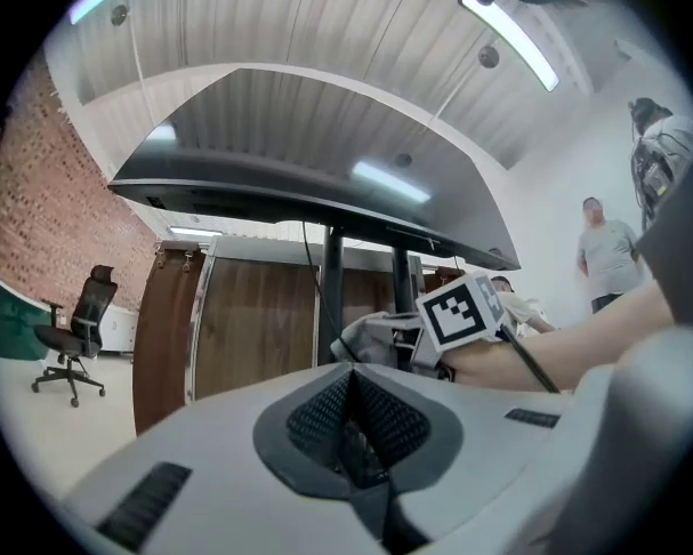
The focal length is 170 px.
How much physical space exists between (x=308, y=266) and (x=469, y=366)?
543 mm

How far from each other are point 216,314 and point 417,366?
1.878ft

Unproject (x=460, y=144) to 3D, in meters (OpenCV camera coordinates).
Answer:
(1.627, -1.915, 1.810)

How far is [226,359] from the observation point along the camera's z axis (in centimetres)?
43.4

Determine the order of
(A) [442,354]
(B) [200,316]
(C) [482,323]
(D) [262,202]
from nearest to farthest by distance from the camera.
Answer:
(C) [482,323], (A) [442,354], (D) [262,202], (B) [200,316]

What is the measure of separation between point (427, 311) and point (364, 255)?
0.51 metres

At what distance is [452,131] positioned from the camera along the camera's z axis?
165.6 cm

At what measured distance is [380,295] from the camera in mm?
635

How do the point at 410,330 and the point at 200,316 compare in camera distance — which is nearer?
the point at 410,330

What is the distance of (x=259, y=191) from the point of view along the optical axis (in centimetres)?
27.3

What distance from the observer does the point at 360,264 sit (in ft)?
2.14

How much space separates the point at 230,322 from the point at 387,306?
1.772 feet

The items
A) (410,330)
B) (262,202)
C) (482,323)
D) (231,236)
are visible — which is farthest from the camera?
(231,236)

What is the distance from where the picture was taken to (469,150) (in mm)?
1861

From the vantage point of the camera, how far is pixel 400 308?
465 millimetres

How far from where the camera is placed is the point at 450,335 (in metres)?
0.16

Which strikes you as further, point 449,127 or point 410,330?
point 449,127

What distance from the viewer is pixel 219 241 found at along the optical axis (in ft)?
1.79

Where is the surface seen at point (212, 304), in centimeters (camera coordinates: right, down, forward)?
(-43.1, 8.7, 47.5)

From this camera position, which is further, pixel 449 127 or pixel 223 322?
pixel 449 127

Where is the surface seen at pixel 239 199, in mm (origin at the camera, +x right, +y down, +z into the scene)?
(-198, -143, 272)

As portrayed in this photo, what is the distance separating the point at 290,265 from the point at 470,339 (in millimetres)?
559

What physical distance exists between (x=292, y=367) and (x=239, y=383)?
0.17 meters
